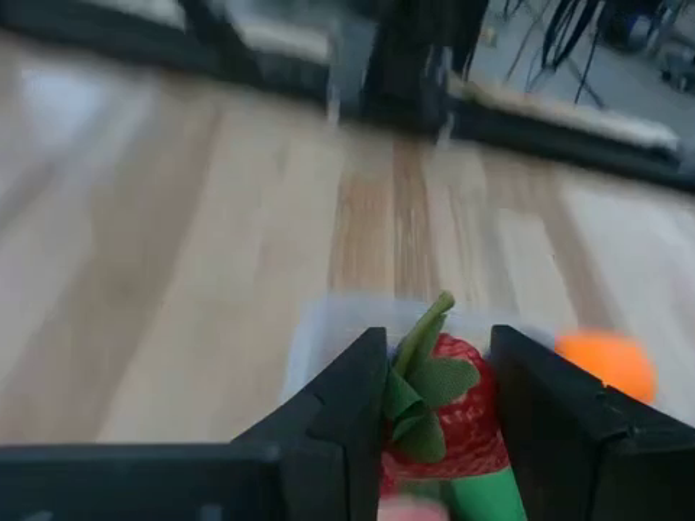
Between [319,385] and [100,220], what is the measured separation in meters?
0.269

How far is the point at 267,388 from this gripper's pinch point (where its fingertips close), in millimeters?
150

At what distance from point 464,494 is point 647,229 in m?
0.361

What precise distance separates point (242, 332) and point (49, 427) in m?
0.091

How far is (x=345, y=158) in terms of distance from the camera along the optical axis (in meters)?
0.403

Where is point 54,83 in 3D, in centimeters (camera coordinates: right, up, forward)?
(-23.1, 14.1, 39.7)

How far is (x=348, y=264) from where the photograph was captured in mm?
312

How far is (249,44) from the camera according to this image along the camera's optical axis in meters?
0.433

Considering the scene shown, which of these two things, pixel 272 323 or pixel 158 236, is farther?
pixel 158 236

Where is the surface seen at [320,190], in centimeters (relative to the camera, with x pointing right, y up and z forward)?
(-1.9, 5.4, 36.4)

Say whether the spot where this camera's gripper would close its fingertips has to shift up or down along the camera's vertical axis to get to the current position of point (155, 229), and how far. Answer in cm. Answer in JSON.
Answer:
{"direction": "up", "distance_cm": 3.8}

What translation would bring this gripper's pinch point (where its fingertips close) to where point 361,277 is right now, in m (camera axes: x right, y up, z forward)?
(-0.012, 0.008, 0.198)

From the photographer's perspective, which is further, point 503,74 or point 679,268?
point 503,74

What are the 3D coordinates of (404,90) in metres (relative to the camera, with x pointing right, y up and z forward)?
(0.055, 0.162, 0.444)

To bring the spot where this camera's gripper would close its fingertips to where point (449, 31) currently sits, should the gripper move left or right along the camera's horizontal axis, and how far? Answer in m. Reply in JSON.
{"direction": "right", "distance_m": 0.068}

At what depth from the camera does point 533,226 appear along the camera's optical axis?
1.264ft

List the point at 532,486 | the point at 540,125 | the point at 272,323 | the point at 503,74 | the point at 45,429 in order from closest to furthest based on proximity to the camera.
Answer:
the point at 532,486 < the point at 45,429 < the point at 272,323 < the point at 540,125 < the point at 503,74

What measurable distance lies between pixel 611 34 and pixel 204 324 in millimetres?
5546

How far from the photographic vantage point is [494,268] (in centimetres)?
33.7

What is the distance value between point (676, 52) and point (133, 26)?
5375mm

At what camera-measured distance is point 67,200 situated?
30.5 centimetres

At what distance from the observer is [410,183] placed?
0.395 m

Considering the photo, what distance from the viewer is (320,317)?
21.0cm

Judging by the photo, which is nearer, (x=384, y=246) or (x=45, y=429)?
(x=45, y=429)

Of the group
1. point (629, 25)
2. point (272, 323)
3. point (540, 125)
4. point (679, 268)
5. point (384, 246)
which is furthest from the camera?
point (629, 25)

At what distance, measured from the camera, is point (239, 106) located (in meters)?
0.430

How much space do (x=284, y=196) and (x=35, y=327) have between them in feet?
0.563
